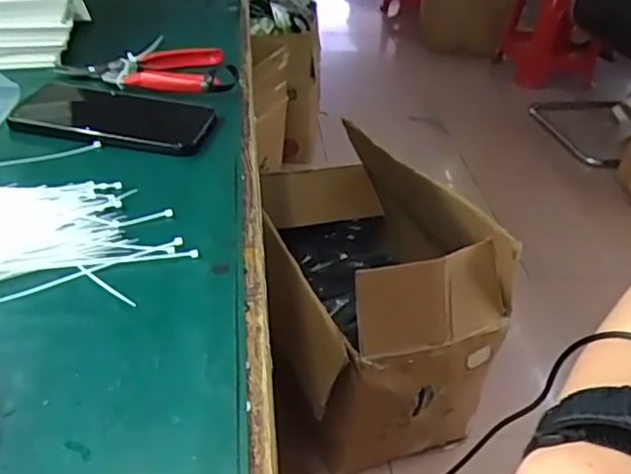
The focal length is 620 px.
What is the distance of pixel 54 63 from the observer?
1.951 feet

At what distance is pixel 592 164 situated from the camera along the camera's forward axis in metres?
2.25

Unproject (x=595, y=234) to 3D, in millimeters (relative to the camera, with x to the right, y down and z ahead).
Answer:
(842, -7, 1846)

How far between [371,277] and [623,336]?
0.59m

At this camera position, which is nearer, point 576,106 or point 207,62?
point 207,62

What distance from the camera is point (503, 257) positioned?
1.02 meters

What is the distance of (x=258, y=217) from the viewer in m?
0.43

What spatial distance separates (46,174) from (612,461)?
1.353 feet

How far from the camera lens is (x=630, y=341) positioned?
311mm

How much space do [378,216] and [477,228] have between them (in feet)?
0.73

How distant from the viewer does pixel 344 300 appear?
3.929 feet

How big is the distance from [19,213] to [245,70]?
0.31 meters

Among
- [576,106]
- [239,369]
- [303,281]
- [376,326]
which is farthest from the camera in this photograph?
[576,106]

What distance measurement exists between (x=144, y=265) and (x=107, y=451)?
128 mm

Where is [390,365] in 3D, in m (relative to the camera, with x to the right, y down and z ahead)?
(0.118, 0.201, 0.964)

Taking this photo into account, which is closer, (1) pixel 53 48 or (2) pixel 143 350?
(2) pixel 143 350

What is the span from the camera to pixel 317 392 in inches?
39.64

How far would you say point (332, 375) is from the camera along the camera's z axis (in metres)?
0.98

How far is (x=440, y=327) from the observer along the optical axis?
3.178 feet

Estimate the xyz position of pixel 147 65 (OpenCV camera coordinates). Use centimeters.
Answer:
(-16.4, -16.8, 60.4)

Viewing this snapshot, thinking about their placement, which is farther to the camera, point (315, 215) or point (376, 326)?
point (315, 215)

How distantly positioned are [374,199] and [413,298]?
500 millimetres

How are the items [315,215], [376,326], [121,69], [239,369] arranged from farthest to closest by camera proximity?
1. [315,215]
2. [376,326]
3. [121,69]
4. [239,369]
